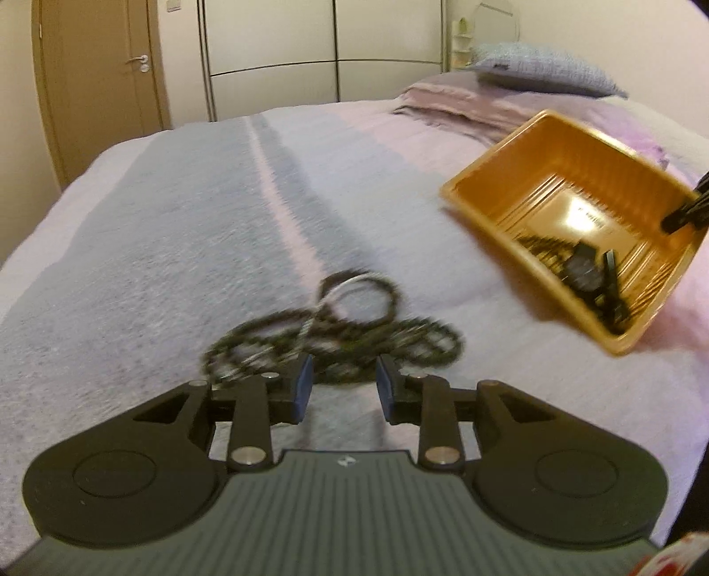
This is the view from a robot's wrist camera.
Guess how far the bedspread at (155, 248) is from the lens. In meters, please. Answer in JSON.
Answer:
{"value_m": 0.30}
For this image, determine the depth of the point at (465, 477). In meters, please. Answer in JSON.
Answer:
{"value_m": 0.05}
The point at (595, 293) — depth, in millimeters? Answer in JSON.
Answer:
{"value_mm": 233}
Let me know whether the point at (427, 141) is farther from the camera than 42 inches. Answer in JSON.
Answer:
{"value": false}
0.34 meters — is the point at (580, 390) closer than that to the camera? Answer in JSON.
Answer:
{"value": true}
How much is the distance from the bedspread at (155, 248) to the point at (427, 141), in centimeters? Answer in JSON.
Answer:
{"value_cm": 63}
